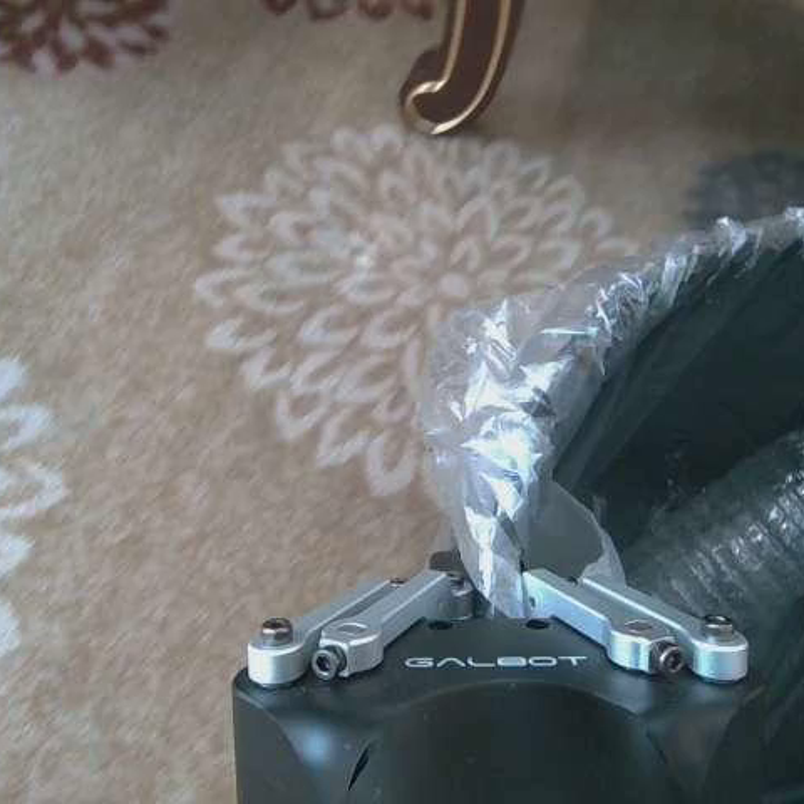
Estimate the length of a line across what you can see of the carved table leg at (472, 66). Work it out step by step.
Actual size ≈ 6.8 cm
Edges: (438, 48), (498, 80)
Size in pixels = √((498 − 438)² + (80 − 48)²) = 68 px
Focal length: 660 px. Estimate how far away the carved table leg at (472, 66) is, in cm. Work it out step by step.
Depth = focal length × actual size ÷ size in pixels = 660 × 6.8 ÷ 68 = 66.0 cm
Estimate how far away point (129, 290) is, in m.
0.543
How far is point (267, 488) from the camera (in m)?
0.496
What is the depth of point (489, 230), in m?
0.675
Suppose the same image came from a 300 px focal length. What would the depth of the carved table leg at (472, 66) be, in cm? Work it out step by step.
Depth = focal length × actual size ÷ size in pixels = 300 × 6.8 ÷ 68 = 30.0 cm
